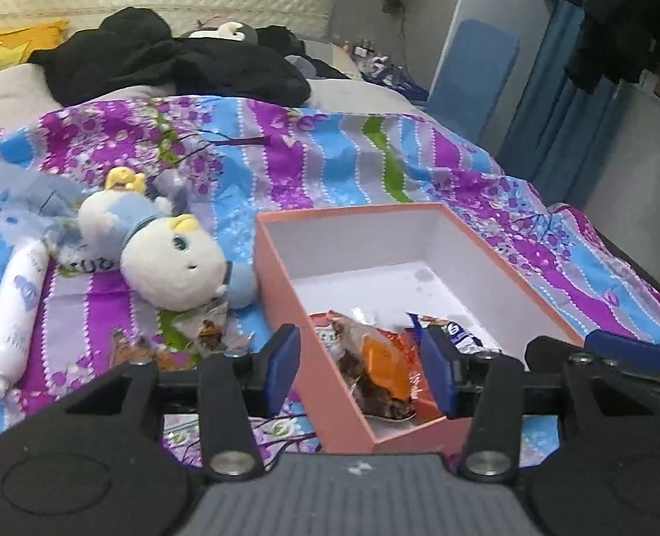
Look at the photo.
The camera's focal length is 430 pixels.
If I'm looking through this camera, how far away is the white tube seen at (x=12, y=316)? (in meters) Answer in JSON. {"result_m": 0.404}
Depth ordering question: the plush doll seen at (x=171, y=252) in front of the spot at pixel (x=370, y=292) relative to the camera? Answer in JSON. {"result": true}
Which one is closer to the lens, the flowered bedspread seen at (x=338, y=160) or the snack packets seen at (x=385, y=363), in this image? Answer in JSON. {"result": "snack packets"}
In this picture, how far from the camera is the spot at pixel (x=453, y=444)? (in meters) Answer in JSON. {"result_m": 0.404}
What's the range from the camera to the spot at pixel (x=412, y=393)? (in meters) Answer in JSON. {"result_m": 0.465}
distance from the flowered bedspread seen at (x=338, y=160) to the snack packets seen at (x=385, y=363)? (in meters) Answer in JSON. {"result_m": 0.530}
